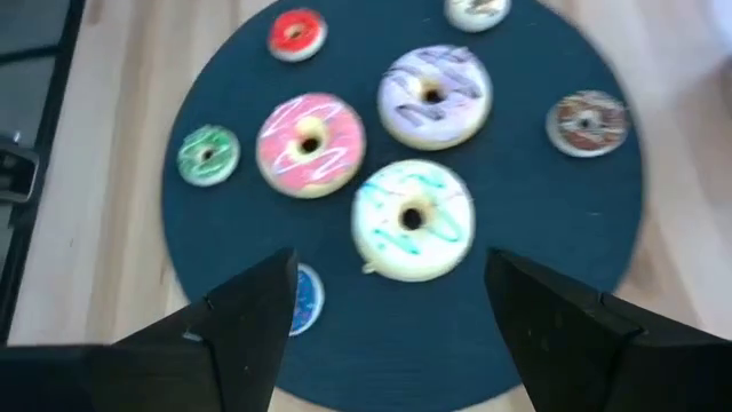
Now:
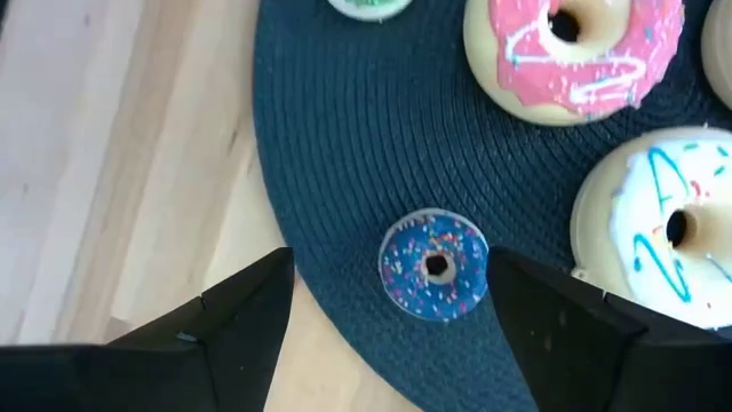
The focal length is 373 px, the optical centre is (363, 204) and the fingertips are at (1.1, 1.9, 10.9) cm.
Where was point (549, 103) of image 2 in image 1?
[306, 184]
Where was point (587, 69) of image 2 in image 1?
[316, 161]
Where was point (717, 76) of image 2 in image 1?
[399, 137]
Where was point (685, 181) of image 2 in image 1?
[386, 192]
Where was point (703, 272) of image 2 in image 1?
[421, 235]
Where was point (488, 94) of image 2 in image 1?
[284, 193]
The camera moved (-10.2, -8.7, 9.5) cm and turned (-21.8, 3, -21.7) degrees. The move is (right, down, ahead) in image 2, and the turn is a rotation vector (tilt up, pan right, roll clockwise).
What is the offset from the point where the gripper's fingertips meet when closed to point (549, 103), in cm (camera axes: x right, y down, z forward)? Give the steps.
In image 1: (306, 184)
Lens distortion: small
Corrected for the turn = (306, 184) rotated by (21.8, -3, 21.7) degrees = (320, 6)
Disparity in x = 320 - 549 = -229 px
Pixels from centre = 320 - 363 = -43 px
Depth = (focal length * move right - pixels from centre * move ahead) / disparity = (373 * (-10.2) - (-43) * 9.5) / (-229) = (-3804.6 - (-408.5)) / (-229) = -3396.1 / (-229) = 14.8 cm
Right of the camera = (x - centre x) * depth / focal length = (549 - 363) * 14.8 / 373 = 7.4 cm
Down from the camera = (y - centre y) * depth / focal length = (103 - 204) * 14.8 / 373 = -4.0 cm
Offset = (right, down, depth) - fingertips = (7.4, -4.0, 14.8) - (1.1, 1.9, 10.9) = (6.3, -5.9, 3.9) cm
Between the fingers? no
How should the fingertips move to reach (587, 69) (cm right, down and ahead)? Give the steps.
In image 1: (316, 161)
Lens distortion: small
Corrected for the turn = (316, 161) rotated by (21.8, -3, 21.7) degrees = (340, -16)
Disparity in x = 340 - 587 = -247 px
Pixels from centre = 340 - 363 = -23 px
Depth = (focal length * move right - pixels from centre * move ahead) / disparity = (373 * (-10.2) - (-23) * 9.5) / (-247) = (-3804.6 - (-218.5)) / (-247) = -3586.1 / (-247) = 14.5 cm
Right of the camera = (x - centre x) * depth / focal length = (587 - 363) * 14.5 / 373 = 8.7 cm
Down from the camera = (y - centre y) * depth / focal length = (69 - 204) * 14.5 / 373 = -5.2 cm
Offset = (right, down, depth) - fingertips = (8.7, -5.2, 14.5) - (1.1, 1.9, 10.9) = (7.6, -7.1, 3.6) cm
Between the fingers? no
